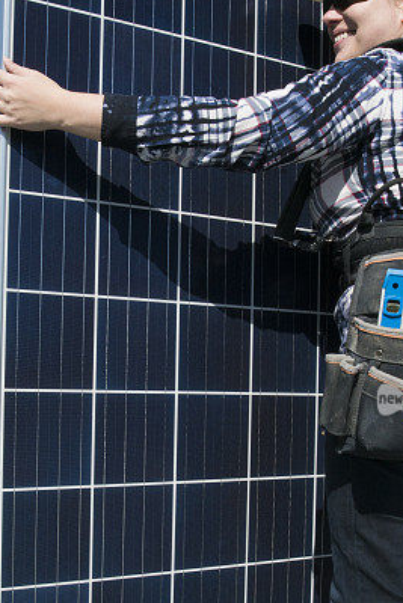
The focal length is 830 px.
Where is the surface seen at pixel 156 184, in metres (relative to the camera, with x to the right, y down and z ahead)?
(-0.10, -0.26, 1.92)

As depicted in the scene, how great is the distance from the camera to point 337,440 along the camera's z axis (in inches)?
65.2

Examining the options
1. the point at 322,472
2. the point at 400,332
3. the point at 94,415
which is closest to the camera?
the point at 400,332

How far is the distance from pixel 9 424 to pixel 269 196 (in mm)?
854

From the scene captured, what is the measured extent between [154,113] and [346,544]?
920 mm

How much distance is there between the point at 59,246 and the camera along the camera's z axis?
1774 millimetres

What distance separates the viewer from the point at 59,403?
1745 millimetres

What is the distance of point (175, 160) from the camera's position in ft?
5.51

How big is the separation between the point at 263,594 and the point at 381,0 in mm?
1388

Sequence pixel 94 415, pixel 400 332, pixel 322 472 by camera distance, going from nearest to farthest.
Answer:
pixel 400 332
pixel 94 415
pixel 322 472

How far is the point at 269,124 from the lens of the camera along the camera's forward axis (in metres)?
1.63

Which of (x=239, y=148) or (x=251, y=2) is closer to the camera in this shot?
(x=239, y=148)

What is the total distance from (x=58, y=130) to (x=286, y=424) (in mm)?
875

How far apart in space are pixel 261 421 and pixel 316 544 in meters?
0.36

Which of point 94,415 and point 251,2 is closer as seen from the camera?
point 94,415

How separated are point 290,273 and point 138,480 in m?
0.65

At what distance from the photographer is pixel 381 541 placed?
5.11 ft

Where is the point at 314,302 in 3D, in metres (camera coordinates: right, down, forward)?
(0.29, 0.00, 2.13)

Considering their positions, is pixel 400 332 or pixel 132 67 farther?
pixel 132 67

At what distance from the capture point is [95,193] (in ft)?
6.02

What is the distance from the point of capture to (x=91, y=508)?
69.4 inches

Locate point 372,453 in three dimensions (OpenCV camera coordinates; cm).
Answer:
(31, 27, 147)

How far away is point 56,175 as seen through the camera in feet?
5.86
